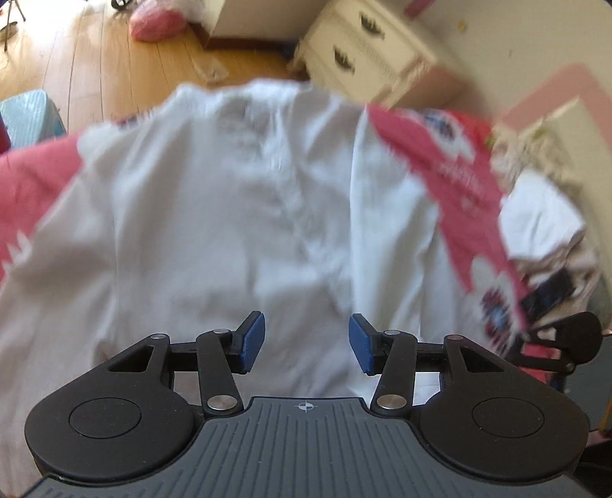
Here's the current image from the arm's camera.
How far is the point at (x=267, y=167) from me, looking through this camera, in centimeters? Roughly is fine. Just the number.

28

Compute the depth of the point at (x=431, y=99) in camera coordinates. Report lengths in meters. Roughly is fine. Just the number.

0.91

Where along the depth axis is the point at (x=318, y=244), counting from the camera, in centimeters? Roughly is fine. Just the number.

28

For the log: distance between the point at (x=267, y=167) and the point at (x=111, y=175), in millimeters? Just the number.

155

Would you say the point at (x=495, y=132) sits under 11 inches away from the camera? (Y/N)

N

